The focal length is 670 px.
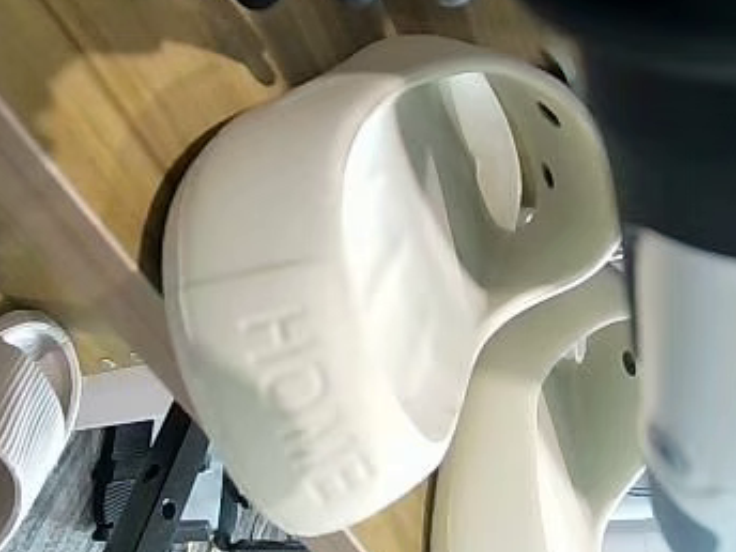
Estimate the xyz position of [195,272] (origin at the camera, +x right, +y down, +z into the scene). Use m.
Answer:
(-0.033, -0.001, 0.126)

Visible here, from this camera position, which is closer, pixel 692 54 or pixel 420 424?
pixel 692 54

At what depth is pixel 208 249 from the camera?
127 millimetres

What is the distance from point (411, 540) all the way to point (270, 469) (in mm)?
80

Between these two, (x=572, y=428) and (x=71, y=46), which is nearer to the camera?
(x=71, y=46)

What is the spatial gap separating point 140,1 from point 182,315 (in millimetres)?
69

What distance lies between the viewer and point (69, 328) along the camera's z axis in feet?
1.618

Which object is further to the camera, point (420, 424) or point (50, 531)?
point (50, 531)

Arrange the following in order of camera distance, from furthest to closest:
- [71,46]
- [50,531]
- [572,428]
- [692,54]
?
1. [50,531]
2. [572,428]
3. [71,46]
4. [692,54]

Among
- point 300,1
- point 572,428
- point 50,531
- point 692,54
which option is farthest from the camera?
point 50,531

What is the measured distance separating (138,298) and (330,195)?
1.74 inches

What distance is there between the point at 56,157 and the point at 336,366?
6.3 centimetres

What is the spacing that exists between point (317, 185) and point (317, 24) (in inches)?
4.24

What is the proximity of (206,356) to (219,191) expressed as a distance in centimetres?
3.3

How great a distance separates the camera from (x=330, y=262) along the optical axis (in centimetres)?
12.6

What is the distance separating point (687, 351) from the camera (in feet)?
0.280

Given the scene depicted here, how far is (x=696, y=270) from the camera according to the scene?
7.6 cm

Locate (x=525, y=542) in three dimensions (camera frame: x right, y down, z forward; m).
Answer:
(0.043, 0.074, 0.199)

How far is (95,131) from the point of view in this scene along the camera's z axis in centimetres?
12.3

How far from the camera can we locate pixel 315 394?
0.410ft

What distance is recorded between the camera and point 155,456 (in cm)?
39.9

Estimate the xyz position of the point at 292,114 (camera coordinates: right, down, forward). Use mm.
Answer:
(-17, -35, 142)

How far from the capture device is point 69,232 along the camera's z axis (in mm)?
122
